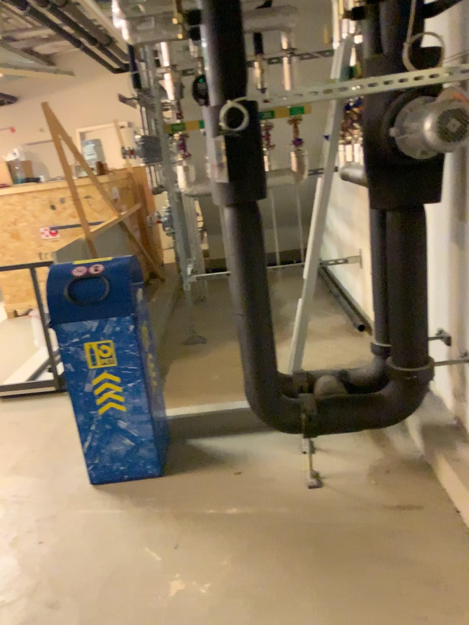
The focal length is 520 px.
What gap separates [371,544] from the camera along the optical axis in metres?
1.96

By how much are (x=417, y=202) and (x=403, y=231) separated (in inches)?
5.4

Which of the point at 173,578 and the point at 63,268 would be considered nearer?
the point at 173,578

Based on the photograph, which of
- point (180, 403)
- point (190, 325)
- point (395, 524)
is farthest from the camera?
point (190, 325)

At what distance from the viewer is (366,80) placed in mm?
1722

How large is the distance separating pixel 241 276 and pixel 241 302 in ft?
0.38

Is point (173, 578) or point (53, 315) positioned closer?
point (173, 578)

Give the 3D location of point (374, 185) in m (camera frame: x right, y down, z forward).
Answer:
(0.54, -0.47, 2.00)

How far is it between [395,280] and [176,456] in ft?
4.70

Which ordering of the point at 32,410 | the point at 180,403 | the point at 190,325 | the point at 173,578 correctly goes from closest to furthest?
1. the point at 173,578
2. the point at 180,403
3. the point at 32,410
4. the point at 190,325

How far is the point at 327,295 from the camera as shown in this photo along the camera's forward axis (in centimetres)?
480

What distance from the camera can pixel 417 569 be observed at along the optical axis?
1.83 metres

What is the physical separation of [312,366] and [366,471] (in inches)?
47.2

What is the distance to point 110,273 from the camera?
2.33m

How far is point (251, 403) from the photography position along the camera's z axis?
225 centimetres

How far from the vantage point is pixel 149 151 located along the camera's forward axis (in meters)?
3.92

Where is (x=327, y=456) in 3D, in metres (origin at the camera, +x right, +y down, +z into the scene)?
(0.46, 0.74, 2.53)

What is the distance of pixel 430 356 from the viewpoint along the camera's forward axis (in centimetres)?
253

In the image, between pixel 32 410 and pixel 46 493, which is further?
pixel 32 410

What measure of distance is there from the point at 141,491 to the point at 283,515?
0.70 meters

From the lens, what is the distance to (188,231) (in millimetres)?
4082

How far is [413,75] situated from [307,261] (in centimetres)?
128

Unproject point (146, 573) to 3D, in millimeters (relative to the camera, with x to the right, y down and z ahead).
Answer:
(-330, 1019, 1956)
